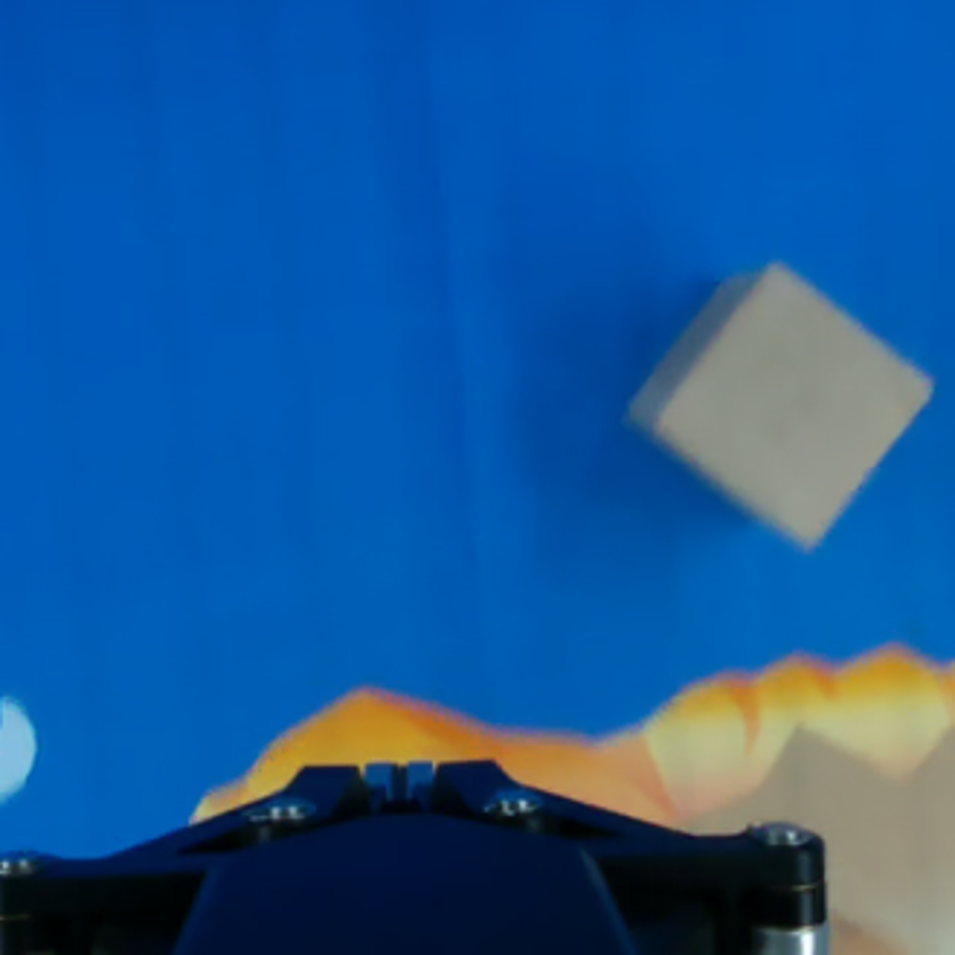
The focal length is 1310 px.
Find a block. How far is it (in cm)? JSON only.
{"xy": [782, 399], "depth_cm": 38.4}
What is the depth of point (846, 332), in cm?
38.2
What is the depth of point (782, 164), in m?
0.44
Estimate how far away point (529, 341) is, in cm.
44.4
